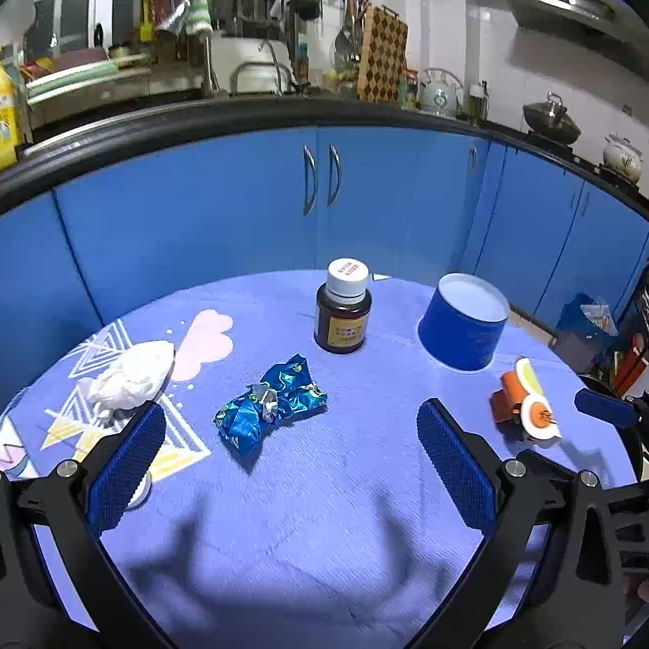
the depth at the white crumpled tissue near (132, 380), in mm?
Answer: 195 mm
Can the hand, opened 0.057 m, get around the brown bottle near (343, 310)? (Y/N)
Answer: Y
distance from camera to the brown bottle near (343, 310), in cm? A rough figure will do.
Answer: 22 cm
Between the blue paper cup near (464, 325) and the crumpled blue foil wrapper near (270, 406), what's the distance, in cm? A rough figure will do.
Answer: 16 cm
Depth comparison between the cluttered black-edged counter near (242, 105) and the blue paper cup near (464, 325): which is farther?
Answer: The cluttered black-edged counter
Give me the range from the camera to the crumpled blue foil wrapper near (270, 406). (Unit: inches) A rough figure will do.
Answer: 7 in
